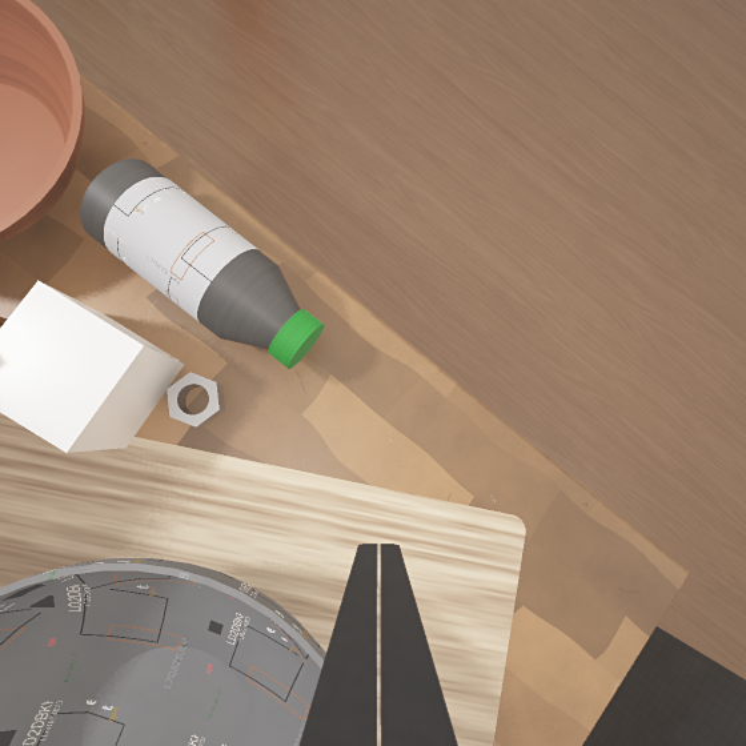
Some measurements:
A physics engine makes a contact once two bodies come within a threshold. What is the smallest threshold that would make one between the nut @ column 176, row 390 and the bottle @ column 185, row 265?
2.3 cm.
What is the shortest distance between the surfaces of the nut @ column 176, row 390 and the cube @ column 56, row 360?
0.5 cm.
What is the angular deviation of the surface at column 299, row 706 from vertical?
52°.
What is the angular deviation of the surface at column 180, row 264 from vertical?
69°.
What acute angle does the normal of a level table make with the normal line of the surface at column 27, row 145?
0°.
